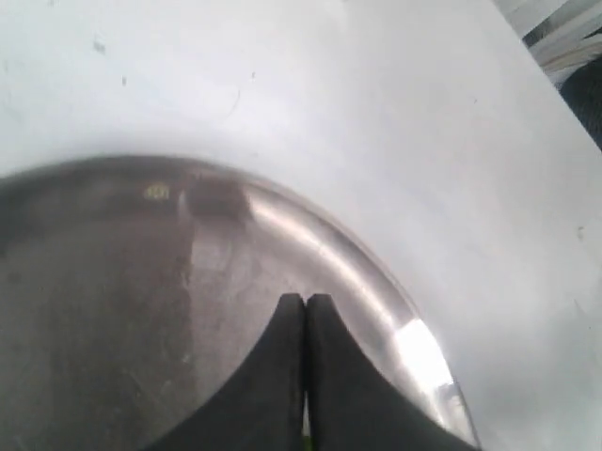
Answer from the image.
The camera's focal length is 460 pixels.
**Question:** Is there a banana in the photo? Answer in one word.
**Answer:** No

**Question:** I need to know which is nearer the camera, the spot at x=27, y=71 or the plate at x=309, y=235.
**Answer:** The spot at x=27, y=71.

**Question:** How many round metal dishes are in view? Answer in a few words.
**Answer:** Just one

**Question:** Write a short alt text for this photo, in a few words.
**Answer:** Shiny metal dish on a white surface

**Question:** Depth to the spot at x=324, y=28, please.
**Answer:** 0.309 metres.

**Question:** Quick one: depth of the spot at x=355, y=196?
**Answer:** 0.257 metres.

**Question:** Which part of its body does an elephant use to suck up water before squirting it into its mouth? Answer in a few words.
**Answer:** Its trunk

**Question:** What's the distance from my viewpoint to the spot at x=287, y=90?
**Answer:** 0.258 metres.

